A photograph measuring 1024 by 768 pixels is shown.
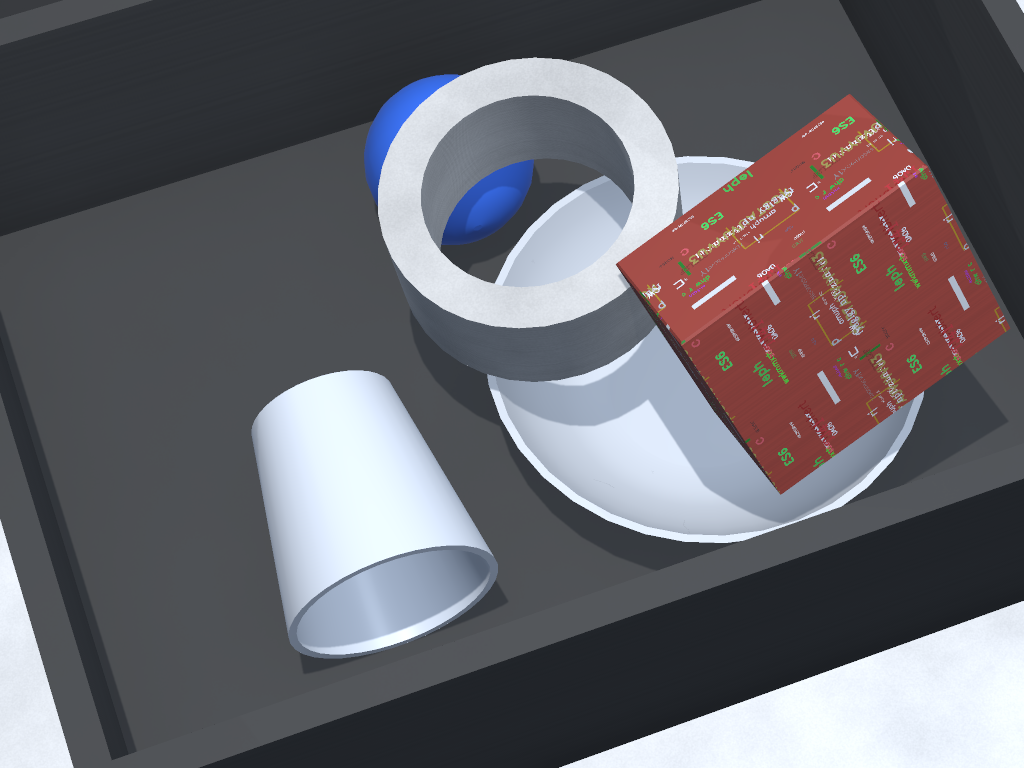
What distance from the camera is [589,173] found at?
97.3 cm

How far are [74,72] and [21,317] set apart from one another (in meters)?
0.109

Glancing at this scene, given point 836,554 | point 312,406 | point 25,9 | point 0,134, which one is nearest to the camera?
point 836,554

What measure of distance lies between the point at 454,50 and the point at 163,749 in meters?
0.349

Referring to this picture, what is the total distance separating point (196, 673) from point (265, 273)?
0.172 metres

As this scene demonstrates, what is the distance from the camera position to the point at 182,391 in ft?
3.042

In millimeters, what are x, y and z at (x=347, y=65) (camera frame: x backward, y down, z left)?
(-948, -127, 66)

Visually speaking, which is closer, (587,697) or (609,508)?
(587,697)

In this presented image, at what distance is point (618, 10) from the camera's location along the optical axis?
0.982m

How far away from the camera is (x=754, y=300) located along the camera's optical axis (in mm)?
776

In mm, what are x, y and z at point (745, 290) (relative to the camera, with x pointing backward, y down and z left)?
(-775, -30, -76)

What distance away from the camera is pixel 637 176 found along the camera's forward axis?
2.745 ft

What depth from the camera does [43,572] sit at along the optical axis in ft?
2.504

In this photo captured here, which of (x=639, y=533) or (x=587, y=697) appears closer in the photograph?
(x=587, y=697)

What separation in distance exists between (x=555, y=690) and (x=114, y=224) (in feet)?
0.984

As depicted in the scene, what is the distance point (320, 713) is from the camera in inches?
29.11

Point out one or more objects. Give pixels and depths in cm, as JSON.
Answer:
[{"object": "cup", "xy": [361, 517], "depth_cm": 81.7}]

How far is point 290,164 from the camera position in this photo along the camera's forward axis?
0.977 meters
